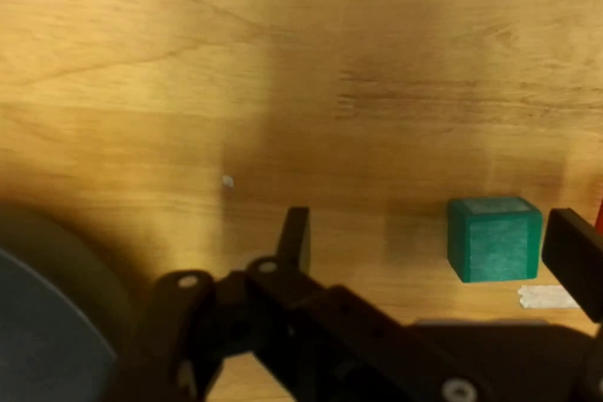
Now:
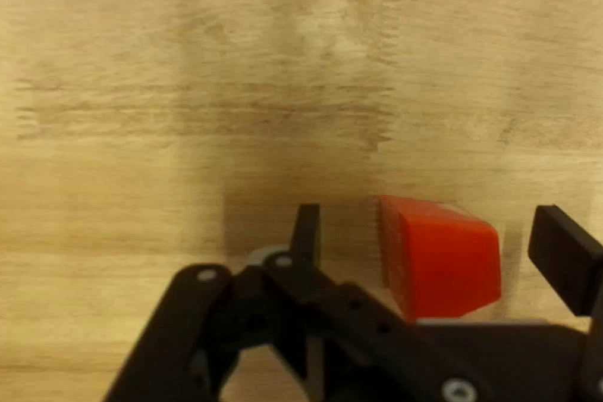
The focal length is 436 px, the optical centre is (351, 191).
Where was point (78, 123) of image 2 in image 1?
[384, 109]
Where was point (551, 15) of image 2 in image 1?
out of view
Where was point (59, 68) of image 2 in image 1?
[376, 63]
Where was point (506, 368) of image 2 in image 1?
on the gripper
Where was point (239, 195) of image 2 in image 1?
[497, 173]
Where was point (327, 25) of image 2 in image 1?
[595, 36]
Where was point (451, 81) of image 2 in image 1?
out of view
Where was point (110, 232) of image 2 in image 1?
[394, 197]
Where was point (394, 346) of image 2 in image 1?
on the gripper
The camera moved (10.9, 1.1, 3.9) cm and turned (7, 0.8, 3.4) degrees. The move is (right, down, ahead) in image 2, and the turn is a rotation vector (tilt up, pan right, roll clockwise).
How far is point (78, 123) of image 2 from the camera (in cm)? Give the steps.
Match in image 1: (384, 109)
Lens distortion: small
With the camera's turn undone = (384, 109) rotated by (-7, -0.8, -3.4) degrees = (374, 162)
Disparity in x = 374 - 78 = 296 px
Pixels from centre = 374 - 351 = 23 px
Depth = (focal length * move right - pixels from centre * move ahead) / disparity = (436 * 10.9 - 23 * 3.9) / 296 = (4752.4 - 89.7) / 296 = 4662.7 / 296 = 15.8 cm
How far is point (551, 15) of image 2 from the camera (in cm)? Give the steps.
Match in image 1: out of view, so can't triangulate
Estimated depth ~ 16.8 cm
